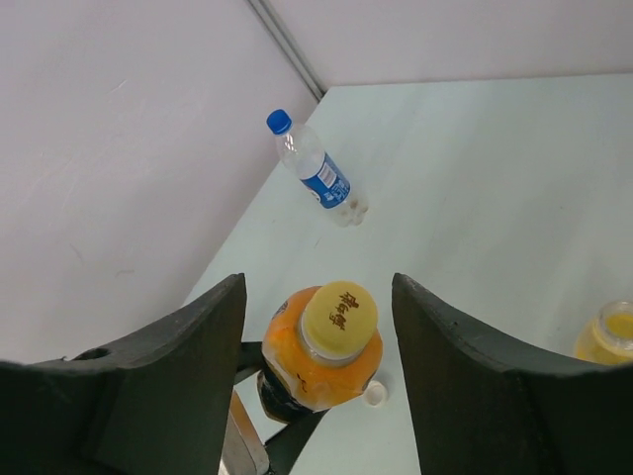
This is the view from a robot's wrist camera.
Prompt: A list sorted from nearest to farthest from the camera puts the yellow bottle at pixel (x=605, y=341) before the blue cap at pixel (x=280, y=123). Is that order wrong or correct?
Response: correct

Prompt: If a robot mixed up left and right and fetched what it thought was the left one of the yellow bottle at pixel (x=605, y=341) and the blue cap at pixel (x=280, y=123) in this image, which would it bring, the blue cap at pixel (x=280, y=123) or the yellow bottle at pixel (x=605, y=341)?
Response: the yellow bottle

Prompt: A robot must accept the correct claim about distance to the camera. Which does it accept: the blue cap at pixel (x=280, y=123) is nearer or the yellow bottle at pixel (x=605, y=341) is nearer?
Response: the yellow bottle is nearer

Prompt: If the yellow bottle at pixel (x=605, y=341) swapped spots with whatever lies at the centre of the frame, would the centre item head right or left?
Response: right

